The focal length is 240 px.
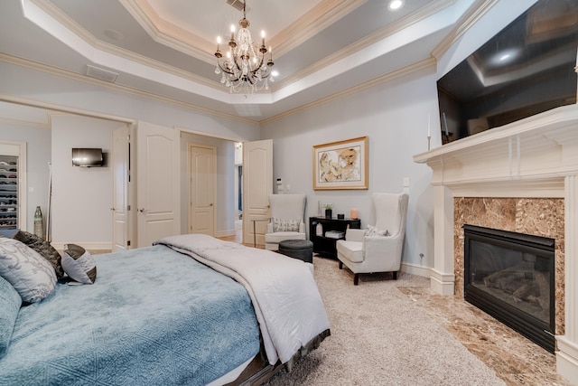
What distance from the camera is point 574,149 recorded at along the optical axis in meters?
1.41

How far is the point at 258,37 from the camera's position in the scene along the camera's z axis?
3266mm

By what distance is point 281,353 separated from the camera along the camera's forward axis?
1243 mm

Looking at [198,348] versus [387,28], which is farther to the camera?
[387,28]

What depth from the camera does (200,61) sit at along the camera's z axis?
3434 millimetres

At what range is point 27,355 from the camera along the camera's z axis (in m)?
0.75

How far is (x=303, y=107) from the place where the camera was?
4609mm

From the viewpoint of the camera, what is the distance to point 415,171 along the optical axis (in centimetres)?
320

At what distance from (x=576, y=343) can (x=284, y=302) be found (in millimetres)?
1709

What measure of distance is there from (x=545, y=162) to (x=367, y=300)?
1.80 m

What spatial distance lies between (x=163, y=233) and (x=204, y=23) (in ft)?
10.0

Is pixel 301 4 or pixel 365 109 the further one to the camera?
pixel 365 109

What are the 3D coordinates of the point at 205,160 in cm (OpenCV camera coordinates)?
(-209, -82, 596)

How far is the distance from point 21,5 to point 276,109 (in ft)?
11.2

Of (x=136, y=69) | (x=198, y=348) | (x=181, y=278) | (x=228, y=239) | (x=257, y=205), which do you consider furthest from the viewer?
(x=228, y=239)

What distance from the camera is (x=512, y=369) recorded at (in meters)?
1.49

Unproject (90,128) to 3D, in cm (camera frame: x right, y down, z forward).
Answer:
(-407, -132, 489)

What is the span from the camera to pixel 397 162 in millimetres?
3375

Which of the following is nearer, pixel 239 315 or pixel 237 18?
pixel 239 315

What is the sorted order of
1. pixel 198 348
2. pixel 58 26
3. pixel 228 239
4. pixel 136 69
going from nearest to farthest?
pixel 198 348, pixel 58 26, pixel 136 69, pixel 228 239

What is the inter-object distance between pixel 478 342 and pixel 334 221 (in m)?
2.33

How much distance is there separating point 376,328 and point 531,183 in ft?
5.26

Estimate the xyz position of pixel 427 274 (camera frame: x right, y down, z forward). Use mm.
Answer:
(1797, 1054, 3084)
